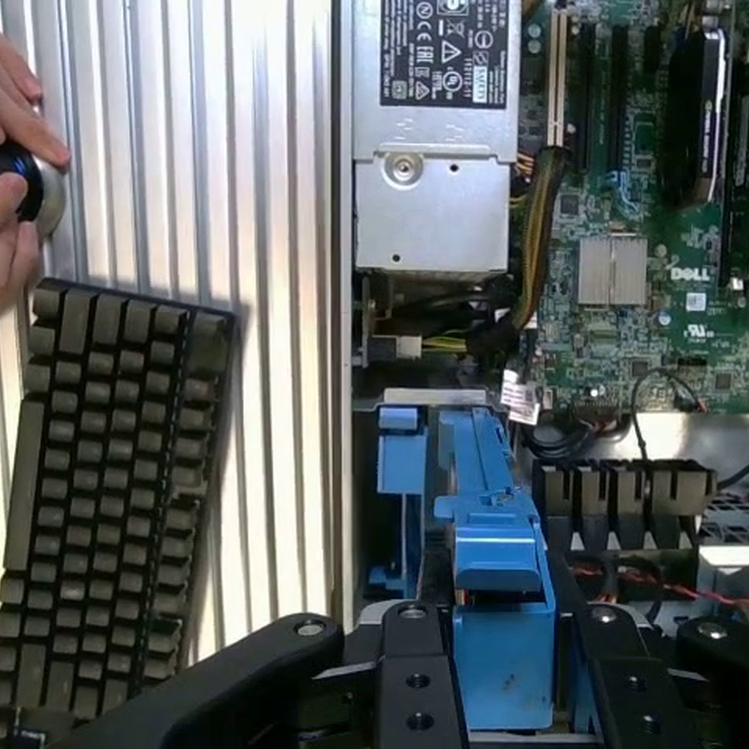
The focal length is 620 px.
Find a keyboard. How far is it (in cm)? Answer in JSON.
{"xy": [105, 515], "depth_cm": 39.9}
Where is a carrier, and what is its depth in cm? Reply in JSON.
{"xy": [503, 578], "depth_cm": 11.8}
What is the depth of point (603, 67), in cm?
38.7
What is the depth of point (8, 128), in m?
0.371
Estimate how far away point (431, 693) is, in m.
0.081
